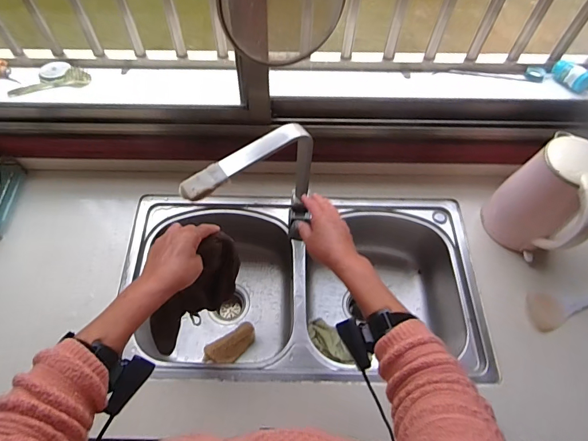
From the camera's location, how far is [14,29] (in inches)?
38.02

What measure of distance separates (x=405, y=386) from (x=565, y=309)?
0.539 metres

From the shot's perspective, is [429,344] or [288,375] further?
[288,375]

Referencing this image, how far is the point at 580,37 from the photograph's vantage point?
3.424 ft

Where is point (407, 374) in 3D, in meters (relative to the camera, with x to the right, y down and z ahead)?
(0.137, 0.186, 0.469)

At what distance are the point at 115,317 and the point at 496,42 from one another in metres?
1.066

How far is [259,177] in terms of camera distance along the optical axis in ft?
2.988

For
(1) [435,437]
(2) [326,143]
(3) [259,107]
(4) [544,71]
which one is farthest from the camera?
(4) [544,71]

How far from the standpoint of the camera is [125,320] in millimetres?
467

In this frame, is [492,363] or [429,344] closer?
[429,344]

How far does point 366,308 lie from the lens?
0.551 metres

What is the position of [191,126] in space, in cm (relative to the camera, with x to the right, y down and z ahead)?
(-27.3, -24.9, 101.0)

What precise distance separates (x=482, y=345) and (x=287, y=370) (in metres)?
0.396

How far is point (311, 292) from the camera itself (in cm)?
101.2

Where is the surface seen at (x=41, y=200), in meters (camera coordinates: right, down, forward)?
(-0.635, -0.051, 0.942)

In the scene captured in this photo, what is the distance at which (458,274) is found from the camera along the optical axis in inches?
34.12

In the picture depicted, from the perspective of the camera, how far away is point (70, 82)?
95.1 centimetres

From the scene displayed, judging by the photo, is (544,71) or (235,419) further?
(544,71)

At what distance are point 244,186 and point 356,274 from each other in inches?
17.29

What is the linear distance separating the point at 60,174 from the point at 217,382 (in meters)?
0.670

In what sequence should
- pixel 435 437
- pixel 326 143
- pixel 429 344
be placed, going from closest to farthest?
pixel 435 437 < pixel 429 344 < pixel 326 143

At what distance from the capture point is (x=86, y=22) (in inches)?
36.83

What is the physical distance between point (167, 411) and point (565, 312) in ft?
2.657
